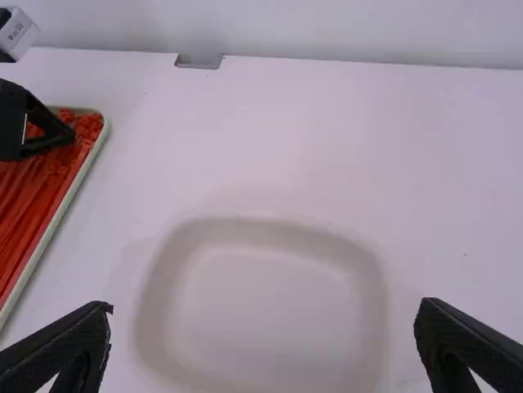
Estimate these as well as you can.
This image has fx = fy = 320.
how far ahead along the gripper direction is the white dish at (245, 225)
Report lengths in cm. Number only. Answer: 17.0
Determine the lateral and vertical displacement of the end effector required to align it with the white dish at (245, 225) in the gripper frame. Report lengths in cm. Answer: 1.6 to the left, 6.8 down
